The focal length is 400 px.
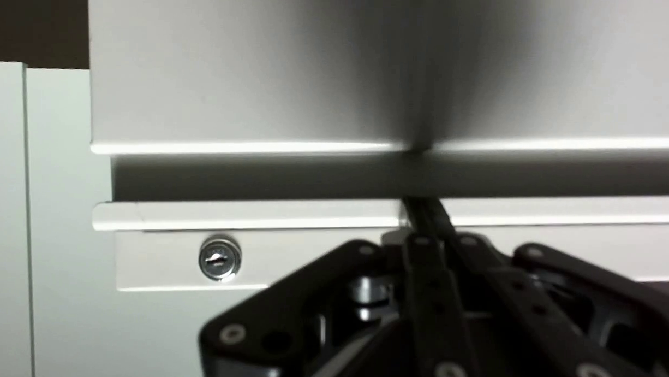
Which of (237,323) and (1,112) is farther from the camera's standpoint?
(1,112)

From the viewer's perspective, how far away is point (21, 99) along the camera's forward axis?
58.4 cm

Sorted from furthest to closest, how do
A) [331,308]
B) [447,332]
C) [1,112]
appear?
[1,112]
[331,308]
[447,332]

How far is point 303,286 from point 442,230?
2.28 inches

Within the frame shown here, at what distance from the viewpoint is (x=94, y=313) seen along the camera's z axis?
0.61 m

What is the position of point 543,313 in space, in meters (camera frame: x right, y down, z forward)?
(0.046, 0.027, 0.087)

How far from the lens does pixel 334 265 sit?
11.2 centimetres

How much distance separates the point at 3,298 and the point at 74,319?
107 millimetres

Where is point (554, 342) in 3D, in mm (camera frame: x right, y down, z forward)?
(41, 29, 75)

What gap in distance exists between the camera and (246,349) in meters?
0.08

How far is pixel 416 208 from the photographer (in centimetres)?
15.5

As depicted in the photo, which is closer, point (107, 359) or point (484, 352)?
point (484, 352)

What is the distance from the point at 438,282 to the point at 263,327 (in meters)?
0.04

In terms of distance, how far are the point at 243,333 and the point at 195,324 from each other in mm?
595

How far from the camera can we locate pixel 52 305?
60.9 centimetres

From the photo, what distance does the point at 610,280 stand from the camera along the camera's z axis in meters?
0.11

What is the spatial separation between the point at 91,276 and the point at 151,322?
0.11 meters

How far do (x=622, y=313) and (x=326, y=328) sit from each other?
74 mm

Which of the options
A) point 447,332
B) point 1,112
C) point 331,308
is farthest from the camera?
point 1,112

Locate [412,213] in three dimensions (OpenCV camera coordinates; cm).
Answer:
(3.0, 1.0, 15.2)

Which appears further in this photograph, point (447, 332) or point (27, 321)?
point (27, 321)

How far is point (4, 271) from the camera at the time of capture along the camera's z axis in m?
0.60

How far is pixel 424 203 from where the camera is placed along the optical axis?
0.16 m
